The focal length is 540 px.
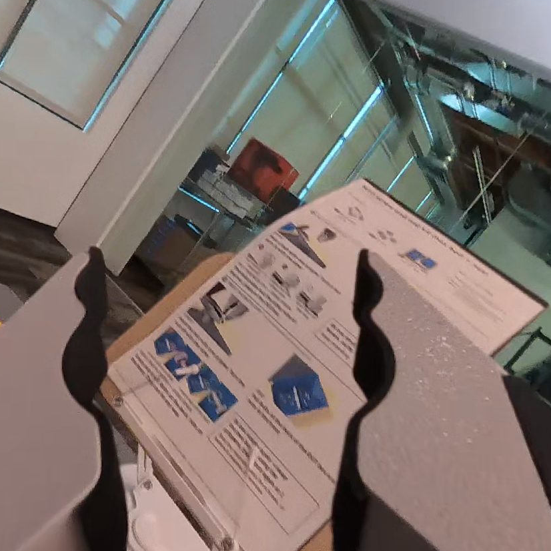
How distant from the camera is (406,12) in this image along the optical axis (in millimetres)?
3155

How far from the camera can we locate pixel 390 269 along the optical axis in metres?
0.123

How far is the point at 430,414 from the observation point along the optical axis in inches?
3.30

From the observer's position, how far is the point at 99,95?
3.517m

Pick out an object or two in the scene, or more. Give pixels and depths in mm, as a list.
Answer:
- printed instruction sheet (297, 381): 563 mm

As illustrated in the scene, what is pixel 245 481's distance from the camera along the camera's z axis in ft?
1.718

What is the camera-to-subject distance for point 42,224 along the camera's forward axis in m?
3.817

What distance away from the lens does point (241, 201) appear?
12.907 feet

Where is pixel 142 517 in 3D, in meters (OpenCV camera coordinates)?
(-0.166, 0.300, 0.637)

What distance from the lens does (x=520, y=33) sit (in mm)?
2835

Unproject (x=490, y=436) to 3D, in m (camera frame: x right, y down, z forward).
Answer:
(0.031, 0.024, 0.080)
